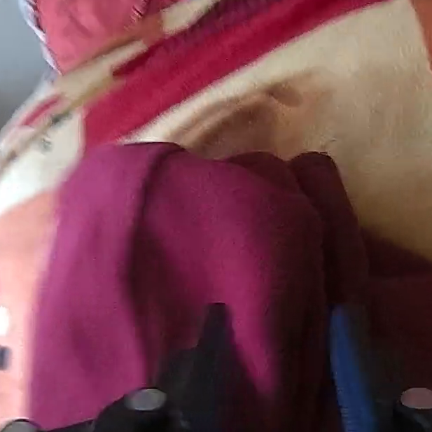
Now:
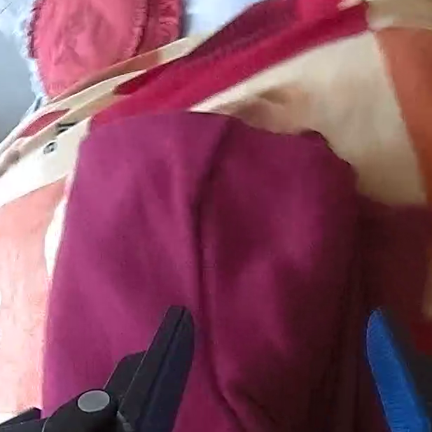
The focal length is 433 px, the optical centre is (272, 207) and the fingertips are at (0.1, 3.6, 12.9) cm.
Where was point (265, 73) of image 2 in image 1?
[275, 56]
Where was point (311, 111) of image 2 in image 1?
[329, 118]
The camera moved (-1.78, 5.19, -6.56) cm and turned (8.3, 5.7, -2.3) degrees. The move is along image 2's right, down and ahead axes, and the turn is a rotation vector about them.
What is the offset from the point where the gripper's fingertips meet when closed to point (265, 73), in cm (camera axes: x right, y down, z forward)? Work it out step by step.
In image 1: (275, 56)
Lens distortion: small
Corrected for the turn = (275, 56) rotated by (-8.3, -5.7, 2.3) degrees = (237, 122)
Disparity in y = 122 - 73 = 49 px
Pixels from centre = 122 - 207 = -85 px
Depth = (focal length * move down - pixels from centre * move ahead) / disparity = (433 * 5.19 - (-85) * (-6.56)) / 49 = (2247.27 - 557.6) / 49 = 1689.67 / 49 = 34.5 cm
Right of the camera ≈ -0.6 cm
Down from the camera ≈ -11.1 cm
From the fingertips = (right, down, depth) - fingertips = (-0.6, -11.1, 34.5) - (0.1, 3.6, 12.9) = (-0.7, -14.7, 21.6) cm
Would the fingertips close on that exact spot? no
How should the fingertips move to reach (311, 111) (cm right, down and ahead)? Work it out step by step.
In image 1: (329, 118)
Lens distortion: small
Corrected for the turn = (329, 118) rotated by (-8.3, -5.7, 2.3) degrees = (287, 184)
Disparity in y = 184 - 111 = 73 px
Pixels from centre = 184 - 207 = -23 px
Depth = (focal length * move down - pixels from centre * move ahead) / disparity = (433 * 5.19 - (-23) * (-6.56)) / 73 = (2247.27 - 150.88) / 73 = 2096.39 / 73 = 28.7 cm
Right of the camera ≈ 2.7 cm
Down from the camera ≈ -6.5 cm
From the fingertips = (right, down, depth) - fingertips = (2.7, -6.5, 28.7) - (0.1, 3.6, 12.9) = (2.6, -10.1, 15.8) cm
Would the fingertips close on that exact spot? no
